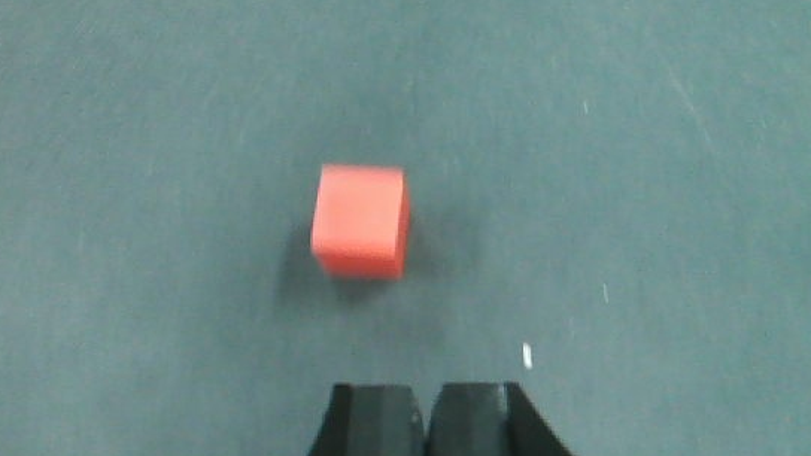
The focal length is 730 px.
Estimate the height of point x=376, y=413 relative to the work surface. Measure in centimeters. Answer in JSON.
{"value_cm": 20.8}
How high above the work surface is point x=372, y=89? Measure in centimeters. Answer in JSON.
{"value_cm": 0.0}
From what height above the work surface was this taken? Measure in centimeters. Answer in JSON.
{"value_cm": 31.2}
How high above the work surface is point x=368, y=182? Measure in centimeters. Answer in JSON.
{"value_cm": 3.2}
